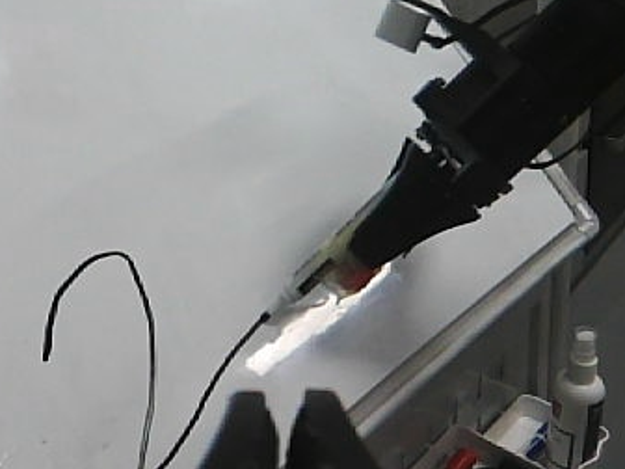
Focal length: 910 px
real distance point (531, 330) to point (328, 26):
34.4 cm
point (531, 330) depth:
84.2 cm
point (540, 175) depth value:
77.1 cm
